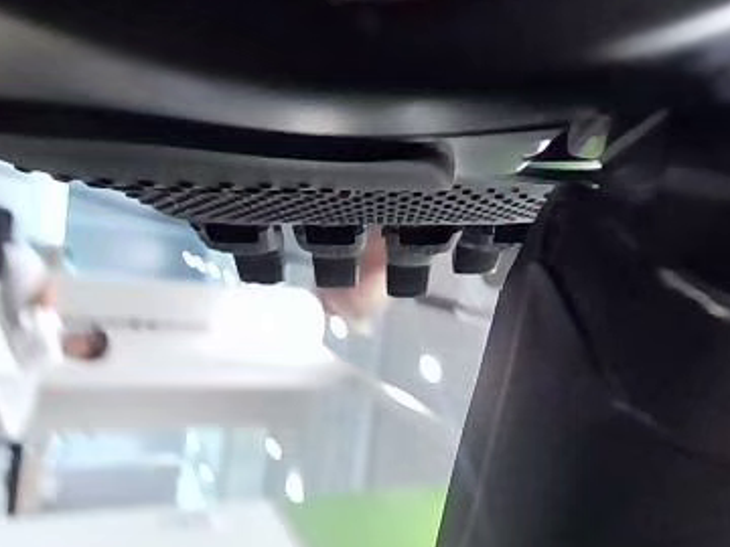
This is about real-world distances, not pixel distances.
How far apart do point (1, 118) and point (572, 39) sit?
2.10 inches

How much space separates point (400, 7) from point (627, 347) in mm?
34

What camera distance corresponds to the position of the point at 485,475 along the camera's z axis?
70 mm

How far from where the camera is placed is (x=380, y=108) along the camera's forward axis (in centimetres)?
5.5

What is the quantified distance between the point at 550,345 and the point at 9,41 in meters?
0.056

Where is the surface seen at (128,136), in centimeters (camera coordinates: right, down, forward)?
(-2.4, -1.4, 6.3)

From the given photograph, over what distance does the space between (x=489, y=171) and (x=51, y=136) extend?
46mm

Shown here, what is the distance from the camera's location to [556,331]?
0.194ft

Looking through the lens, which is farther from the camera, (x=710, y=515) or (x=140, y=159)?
(x=140, y=159)

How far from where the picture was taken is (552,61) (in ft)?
0.168

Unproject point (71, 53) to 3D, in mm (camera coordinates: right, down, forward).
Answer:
(-25, -18, 54)

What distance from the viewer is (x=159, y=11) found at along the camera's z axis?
0.170 ft

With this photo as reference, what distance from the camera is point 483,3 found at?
5.0 centimetres

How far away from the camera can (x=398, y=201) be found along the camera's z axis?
8.5 cm

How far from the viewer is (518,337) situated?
6.6 centimetres

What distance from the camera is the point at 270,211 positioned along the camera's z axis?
3.68 inches

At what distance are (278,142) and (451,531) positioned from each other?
0.187ft

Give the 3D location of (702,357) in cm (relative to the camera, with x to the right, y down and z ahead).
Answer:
(2.7, 0.7, 4.8)
